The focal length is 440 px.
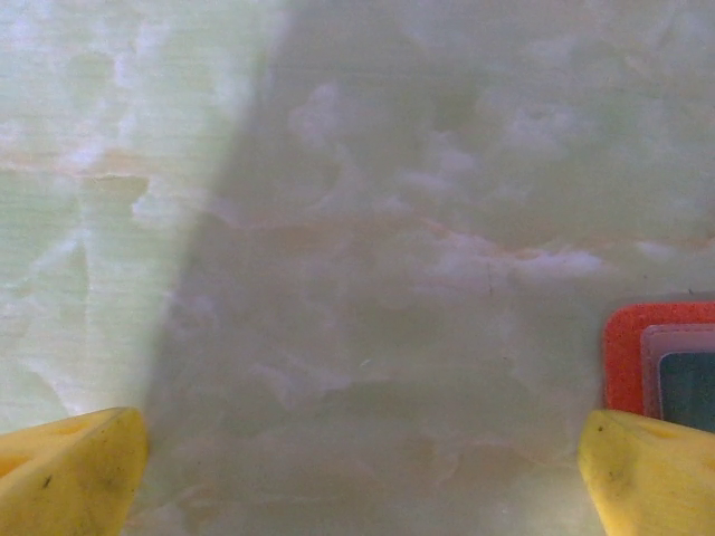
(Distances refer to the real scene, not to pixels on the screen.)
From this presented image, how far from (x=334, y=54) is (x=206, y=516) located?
4.21 inches

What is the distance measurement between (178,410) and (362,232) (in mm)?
56

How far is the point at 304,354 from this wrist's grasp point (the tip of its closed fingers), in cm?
1.7

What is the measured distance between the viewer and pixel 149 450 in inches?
3.76

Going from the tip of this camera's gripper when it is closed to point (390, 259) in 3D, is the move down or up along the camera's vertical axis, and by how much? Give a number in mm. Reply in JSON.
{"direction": "up", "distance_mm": 32}

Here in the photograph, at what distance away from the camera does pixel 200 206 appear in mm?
99

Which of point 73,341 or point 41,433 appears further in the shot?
point 73,341

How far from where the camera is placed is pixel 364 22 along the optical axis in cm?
10.1

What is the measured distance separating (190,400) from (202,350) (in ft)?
0.037

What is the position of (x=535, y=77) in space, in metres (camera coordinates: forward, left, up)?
(0.099, -0.041, 0.043)

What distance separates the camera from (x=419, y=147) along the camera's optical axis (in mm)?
99

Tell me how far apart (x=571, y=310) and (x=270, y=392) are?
6.8cm

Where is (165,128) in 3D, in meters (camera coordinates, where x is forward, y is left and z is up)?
(0.100, 0.044, 0.032)

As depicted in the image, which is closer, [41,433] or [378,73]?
[41,433]

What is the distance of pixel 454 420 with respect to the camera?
9.4cm

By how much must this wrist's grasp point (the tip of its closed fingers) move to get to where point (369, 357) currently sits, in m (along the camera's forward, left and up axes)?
(0.001, -0.001, 0.010)

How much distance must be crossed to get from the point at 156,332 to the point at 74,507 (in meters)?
0.035

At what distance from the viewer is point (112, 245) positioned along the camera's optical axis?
3.89 inches

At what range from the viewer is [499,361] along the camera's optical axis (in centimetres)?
9.5

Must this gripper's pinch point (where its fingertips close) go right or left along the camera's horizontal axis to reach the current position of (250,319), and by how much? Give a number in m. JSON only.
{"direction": "left", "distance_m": 0.025}

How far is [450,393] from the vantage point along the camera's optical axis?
95 mm

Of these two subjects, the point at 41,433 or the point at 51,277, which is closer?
the point at 41,433

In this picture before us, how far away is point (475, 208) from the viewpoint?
9.8 centimetres

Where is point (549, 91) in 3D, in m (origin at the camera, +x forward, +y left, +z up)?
(0.099, -0.044, 0.040)

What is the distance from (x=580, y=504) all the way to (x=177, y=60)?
0.134 metres
